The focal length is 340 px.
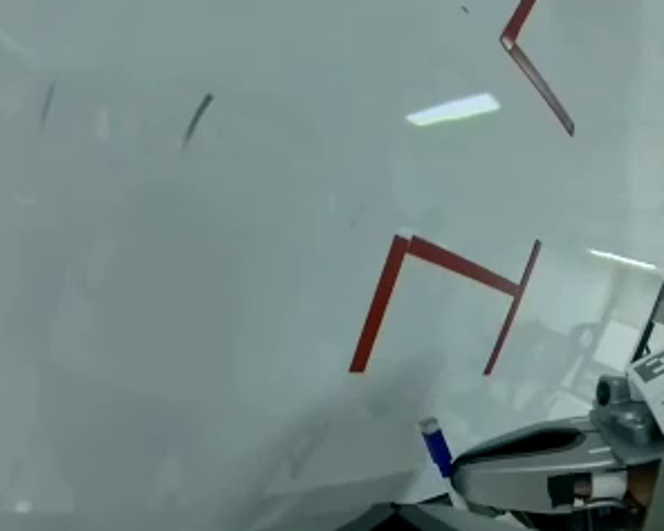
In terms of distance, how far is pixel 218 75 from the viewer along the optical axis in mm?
127

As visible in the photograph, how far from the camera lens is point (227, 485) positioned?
6.34 inches

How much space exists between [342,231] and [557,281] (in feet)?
0.797

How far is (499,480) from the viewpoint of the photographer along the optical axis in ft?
0.514

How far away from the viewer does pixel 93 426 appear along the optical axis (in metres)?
0.125

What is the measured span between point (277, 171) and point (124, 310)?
0.082 m

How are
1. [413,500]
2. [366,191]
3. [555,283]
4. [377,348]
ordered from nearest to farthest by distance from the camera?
[366,191] < [377,348] < [413,500] < [555,283]

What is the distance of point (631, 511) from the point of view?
11.4 centimetres

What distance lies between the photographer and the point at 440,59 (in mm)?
169

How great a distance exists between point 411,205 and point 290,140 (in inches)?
2.86

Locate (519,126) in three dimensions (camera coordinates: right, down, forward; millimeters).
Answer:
(122, -101, 209)

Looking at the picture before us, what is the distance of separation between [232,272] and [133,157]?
0.058 metres

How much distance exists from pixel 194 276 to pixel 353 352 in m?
0.094

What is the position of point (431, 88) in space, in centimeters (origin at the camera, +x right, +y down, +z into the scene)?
(4.9, -9.6, 17.1)

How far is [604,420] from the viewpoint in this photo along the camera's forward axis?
16.2cm

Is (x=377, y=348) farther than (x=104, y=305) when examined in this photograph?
Yes

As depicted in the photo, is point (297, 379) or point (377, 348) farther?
point (377, 348)

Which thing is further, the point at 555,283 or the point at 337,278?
the point at 555,283

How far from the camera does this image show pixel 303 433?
0.587ft

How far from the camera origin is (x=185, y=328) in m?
0.139

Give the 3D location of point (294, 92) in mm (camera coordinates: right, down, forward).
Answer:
(-17, -72, 142)

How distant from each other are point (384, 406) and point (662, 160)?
0.569 metres

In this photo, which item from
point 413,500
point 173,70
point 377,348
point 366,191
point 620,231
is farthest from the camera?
point 620,231
